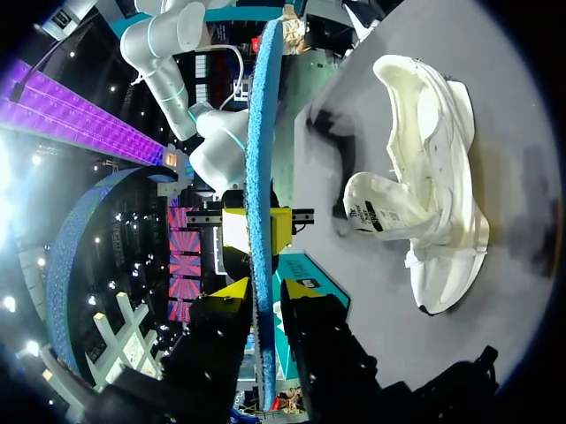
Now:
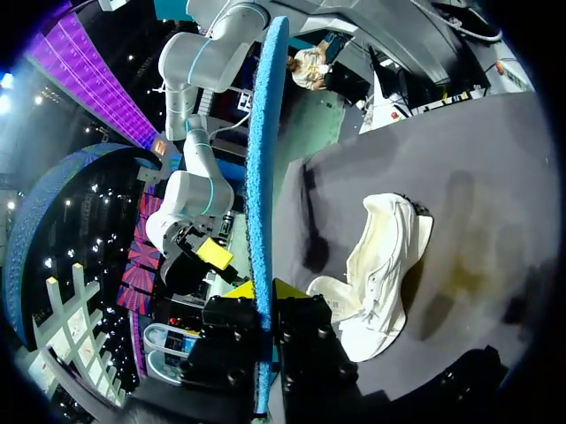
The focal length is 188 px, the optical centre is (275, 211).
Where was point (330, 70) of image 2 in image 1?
[307, 28]
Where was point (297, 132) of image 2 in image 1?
[299, 102]
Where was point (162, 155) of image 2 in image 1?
[175, 166]
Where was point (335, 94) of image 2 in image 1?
[322, 52]
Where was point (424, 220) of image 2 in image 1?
[456, 86]
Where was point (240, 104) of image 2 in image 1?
[236, 95]
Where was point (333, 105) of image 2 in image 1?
[324, 64]
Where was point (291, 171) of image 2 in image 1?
[299, 126]
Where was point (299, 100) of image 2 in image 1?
[291, 72]
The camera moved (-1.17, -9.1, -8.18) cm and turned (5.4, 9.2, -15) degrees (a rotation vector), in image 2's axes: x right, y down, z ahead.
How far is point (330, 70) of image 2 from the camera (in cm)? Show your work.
In image 1: (307, 28)
Lens distortion: too large to triangulate
Estimated depth ≈ 140.5 cm
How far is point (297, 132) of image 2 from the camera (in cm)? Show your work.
In image 1: (299, 102)
Lens distortion: too large to triangulate
Estimated depth ≈ 344.2 cm
